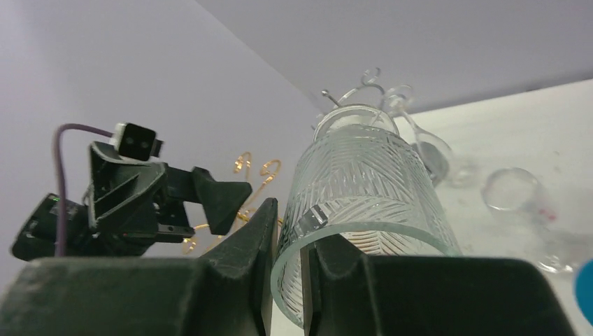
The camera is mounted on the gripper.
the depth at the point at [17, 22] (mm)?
615
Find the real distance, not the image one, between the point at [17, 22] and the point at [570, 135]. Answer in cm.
106.5
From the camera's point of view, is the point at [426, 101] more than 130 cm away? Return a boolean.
False
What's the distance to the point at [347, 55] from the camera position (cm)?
76.5
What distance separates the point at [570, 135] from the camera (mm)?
505
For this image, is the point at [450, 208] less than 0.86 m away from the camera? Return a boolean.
True
